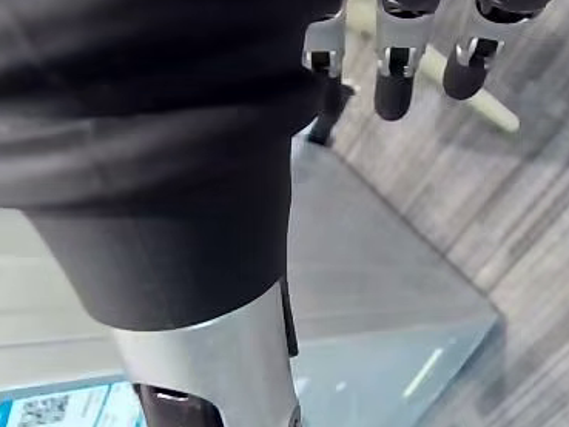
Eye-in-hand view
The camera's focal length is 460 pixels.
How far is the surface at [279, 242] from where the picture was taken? 7.3 cm
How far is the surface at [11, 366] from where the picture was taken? 27.9 cm
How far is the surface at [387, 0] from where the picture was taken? 11.7 cm
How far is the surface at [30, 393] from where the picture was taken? 28.1 cm
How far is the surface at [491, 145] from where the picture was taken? 69.9 cm
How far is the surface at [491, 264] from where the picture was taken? 68.4 cm
